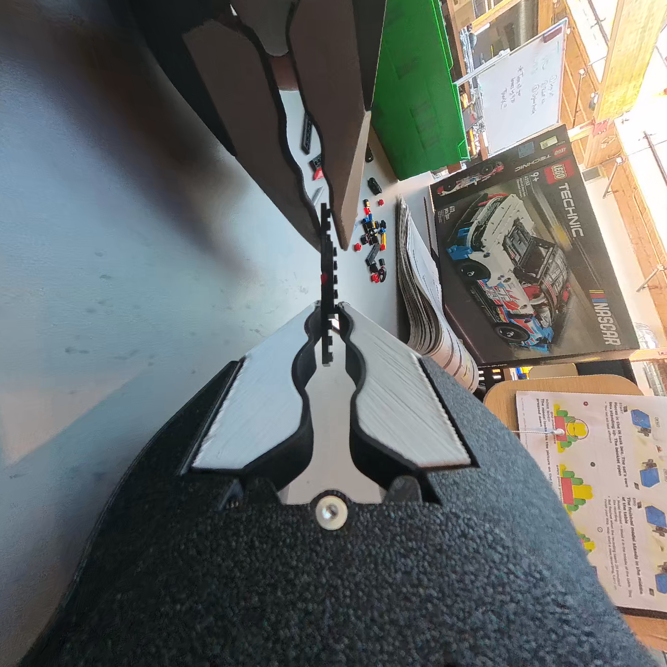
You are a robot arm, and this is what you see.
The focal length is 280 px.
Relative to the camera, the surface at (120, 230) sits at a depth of 4.2 inches.
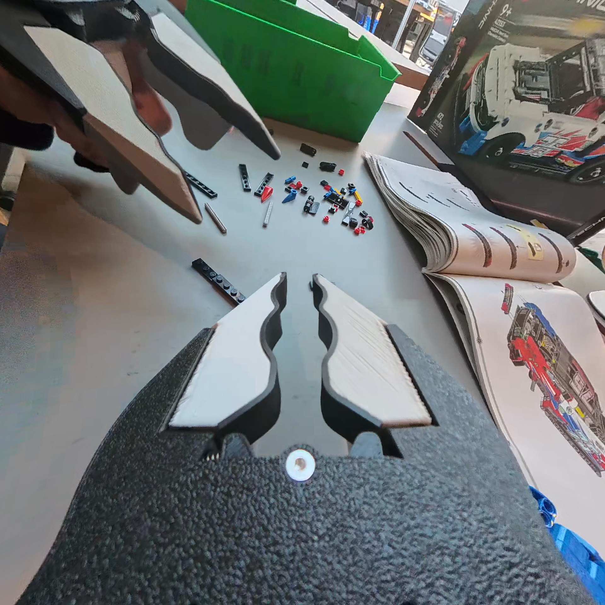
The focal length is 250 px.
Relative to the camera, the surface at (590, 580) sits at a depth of 4.4 inches.
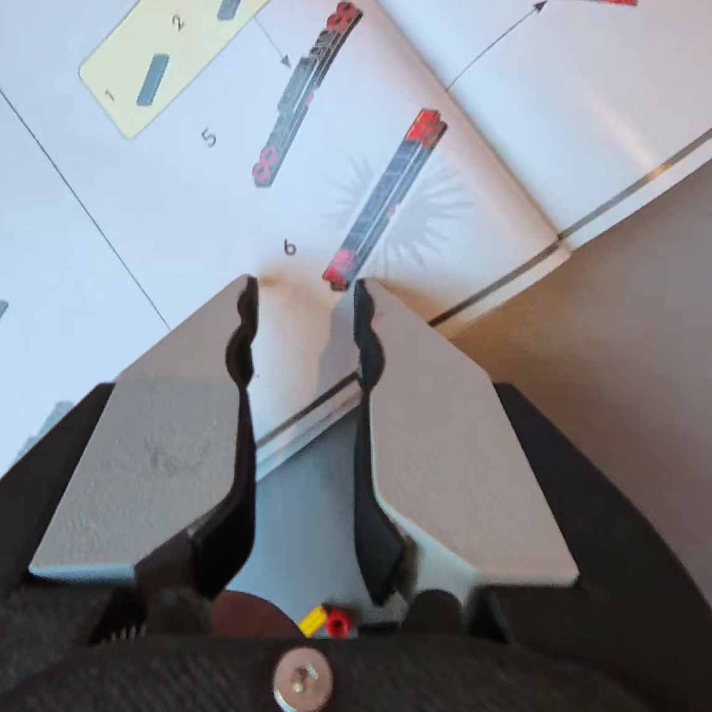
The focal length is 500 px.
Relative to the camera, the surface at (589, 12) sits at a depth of 5.7 inches.
